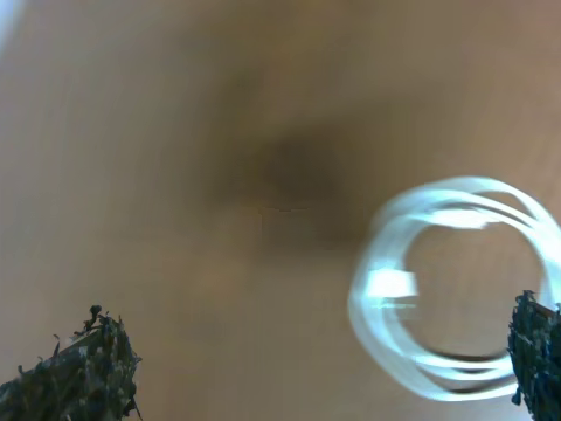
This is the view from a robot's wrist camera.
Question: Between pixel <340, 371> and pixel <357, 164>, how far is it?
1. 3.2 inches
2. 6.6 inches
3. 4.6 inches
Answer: 3

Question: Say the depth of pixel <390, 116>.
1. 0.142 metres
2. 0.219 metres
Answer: 2

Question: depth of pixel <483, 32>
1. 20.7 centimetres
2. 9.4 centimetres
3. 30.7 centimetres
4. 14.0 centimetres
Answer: 1

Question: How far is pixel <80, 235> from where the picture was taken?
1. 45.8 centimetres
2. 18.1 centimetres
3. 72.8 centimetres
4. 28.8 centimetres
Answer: 4

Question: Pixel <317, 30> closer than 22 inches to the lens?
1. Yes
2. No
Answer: 1

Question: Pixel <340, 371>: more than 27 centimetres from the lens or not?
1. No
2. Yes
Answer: 1

